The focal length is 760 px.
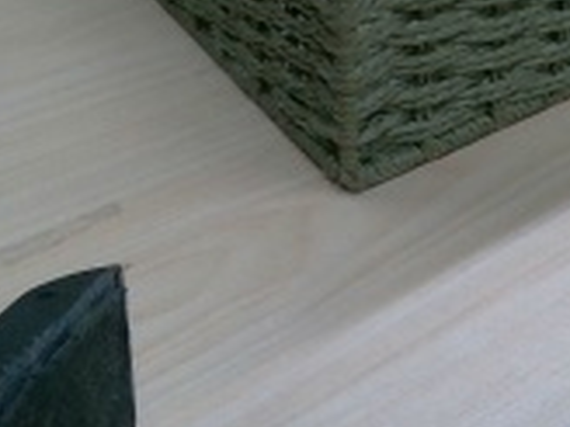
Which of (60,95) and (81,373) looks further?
(60,95)

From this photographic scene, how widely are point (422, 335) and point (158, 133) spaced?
12.9 centimetres

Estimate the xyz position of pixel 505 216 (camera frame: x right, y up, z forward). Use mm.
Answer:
(70, -1, 234)

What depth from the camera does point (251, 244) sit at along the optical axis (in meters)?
0.237

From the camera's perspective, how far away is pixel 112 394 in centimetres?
9.5

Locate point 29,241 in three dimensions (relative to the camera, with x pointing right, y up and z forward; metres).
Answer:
(-0.080, -0.009, 0.247)

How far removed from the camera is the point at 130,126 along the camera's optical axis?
0.936 ft

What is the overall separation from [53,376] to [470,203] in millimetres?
181

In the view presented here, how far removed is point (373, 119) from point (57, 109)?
0.130 metres

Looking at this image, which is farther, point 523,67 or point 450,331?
point 523,67

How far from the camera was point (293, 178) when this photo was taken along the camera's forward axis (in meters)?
0.257

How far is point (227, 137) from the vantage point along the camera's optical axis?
276mm

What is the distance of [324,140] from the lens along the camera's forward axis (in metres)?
0.246

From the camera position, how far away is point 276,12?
24.4cm

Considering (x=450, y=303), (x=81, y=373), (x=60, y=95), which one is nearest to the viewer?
(x=81, y=373)

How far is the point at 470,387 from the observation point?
19.2 centimetres

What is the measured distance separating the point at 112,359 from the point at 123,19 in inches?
10.64

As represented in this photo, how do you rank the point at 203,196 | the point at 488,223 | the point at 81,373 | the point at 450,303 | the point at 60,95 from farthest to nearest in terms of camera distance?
the point at 60,95
the point at 203,196
the point at 488,223
the point at 450,303
the point at 81,373

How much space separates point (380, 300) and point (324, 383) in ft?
0.105

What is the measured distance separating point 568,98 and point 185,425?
182mm

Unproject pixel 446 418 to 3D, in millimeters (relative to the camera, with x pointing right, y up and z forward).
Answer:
(41, -52, 186)

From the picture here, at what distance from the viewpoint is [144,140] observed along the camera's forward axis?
279 mm

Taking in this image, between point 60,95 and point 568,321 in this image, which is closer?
point 568,321
